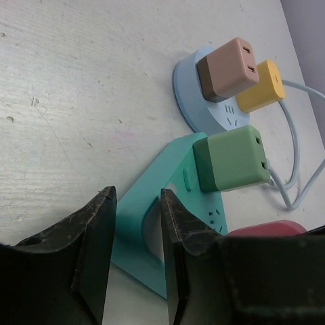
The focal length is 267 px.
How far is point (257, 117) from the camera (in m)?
0.390
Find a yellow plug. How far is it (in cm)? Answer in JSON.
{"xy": [261, 88], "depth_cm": 27.1}
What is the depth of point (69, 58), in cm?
19.3
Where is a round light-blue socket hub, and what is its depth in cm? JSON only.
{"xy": [190, 91], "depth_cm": 25.2}
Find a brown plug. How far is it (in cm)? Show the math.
Pixel: (228, 67)
Edge pixels: (216, 48), (238, 92)
Size in the image = sqrt((238 - 216)^2 + (92 - 48)^2) = 49 px
Physical size ≈ 4.4 cm
Depth = focal length * physical size / size in the image = 267 * 4.4 / 49 = 24.0 cm
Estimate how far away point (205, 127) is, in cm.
26.3
